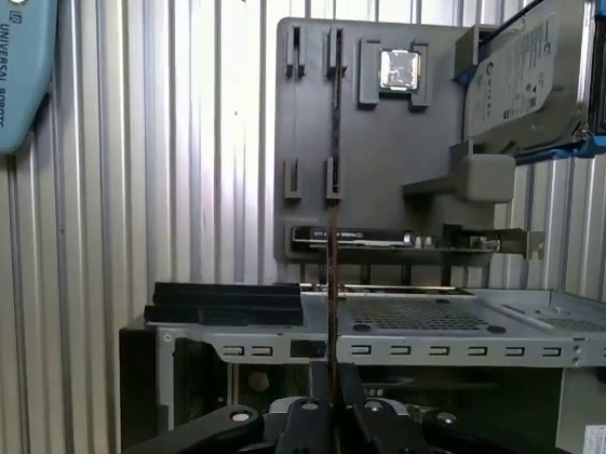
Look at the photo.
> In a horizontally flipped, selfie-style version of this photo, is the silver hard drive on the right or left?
left
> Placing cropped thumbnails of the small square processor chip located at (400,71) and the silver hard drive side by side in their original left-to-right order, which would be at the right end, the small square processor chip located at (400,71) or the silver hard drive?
the silver hard drive
